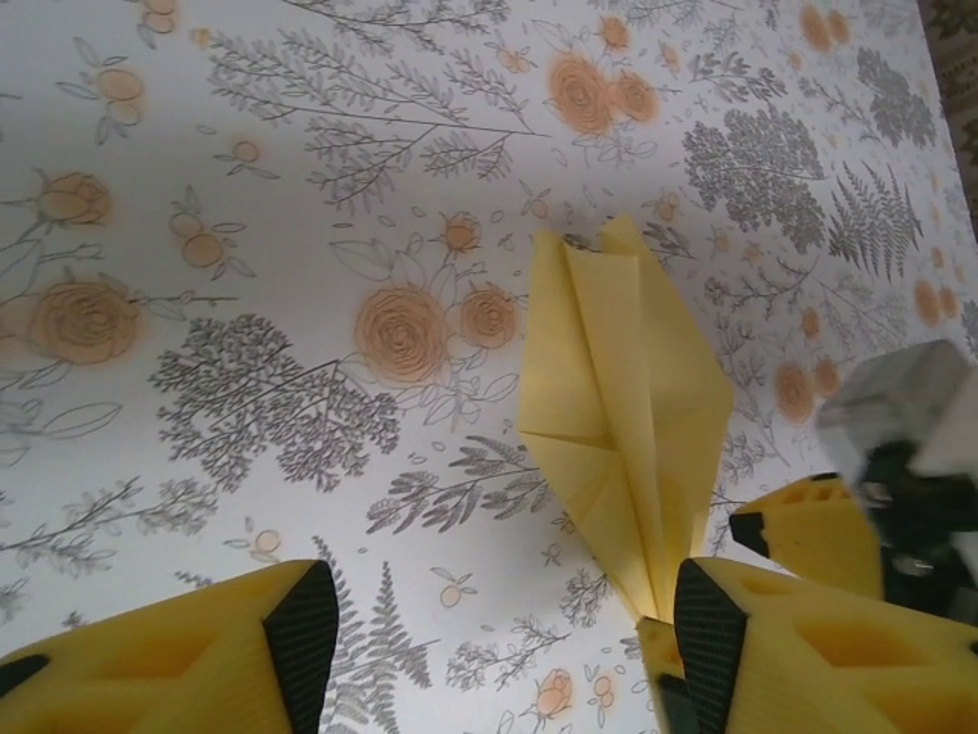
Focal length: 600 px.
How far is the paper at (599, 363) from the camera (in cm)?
28.7
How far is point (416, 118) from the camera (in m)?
0.26
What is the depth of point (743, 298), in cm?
35.9
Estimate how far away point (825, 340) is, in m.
0.40
